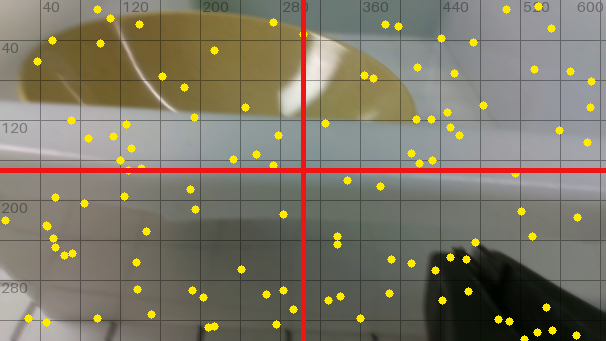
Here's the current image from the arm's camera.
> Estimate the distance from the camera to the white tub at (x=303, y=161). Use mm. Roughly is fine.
Around 118 millimetres
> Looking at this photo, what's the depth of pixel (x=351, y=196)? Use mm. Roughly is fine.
Around 119 millimetres
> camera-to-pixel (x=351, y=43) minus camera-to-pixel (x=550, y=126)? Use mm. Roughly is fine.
Around 212 millimetres
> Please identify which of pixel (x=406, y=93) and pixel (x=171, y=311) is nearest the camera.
Pixel (x=171, y=311)
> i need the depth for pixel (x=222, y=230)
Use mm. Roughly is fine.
Around 163 millimetres
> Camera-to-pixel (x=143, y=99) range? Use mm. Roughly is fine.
Around 307 millimetres
